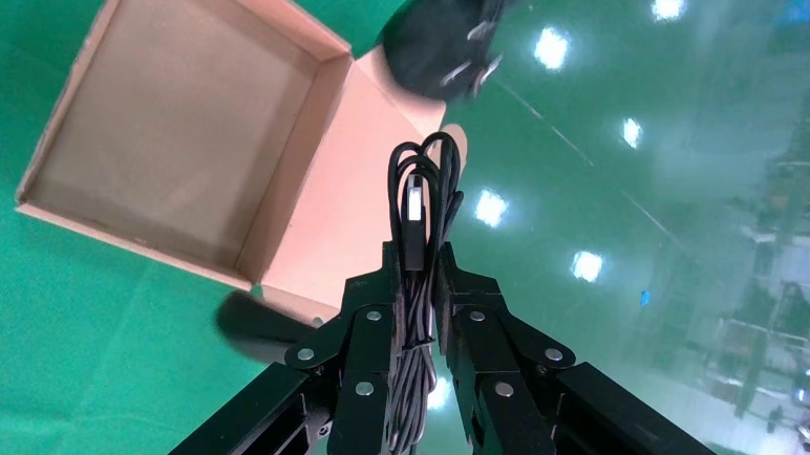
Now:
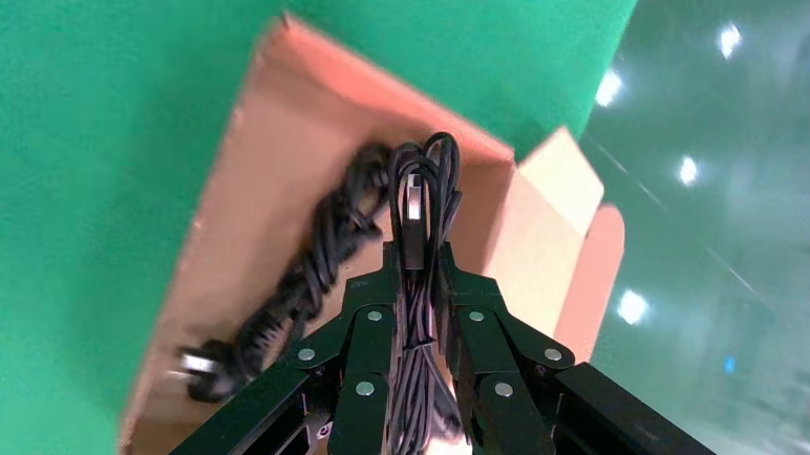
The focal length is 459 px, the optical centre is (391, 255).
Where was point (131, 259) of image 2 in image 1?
[28, 121]
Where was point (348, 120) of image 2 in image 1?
[203, 23]
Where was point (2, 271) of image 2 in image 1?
out of view
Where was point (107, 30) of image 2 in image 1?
out of view
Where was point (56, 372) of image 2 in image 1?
out of view
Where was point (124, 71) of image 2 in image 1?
out of view
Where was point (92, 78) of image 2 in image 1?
out of view
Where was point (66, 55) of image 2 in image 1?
out of view
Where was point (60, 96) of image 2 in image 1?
out of view
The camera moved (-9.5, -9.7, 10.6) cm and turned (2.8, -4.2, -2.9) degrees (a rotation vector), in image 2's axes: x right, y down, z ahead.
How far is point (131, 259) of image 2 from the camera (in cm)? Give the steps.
Match in image 1: (28, 121)
Lens distortion: small
With the camera's turn undone = (28, 121) rotated by (-2.8, 4.2, 2.9) degrees = (90, 135)
Shift in y = 135 - 259 = -124 px
Pixels from centre = 135 - 255 = -120 px
Depth = (focal length * move down - pixels from centre * move ahead) / shift = (459 * (-9.7) - (-120) * 10.6) / (-124) = (-4452.3 - (-1272)) / (-124) = -3180.3 / (-124) = 25.6 cm
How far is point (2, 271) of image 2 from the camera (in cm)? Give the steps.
Match in image 1: out of view, so can't triangulate
Depth ≈ 22.4 cm
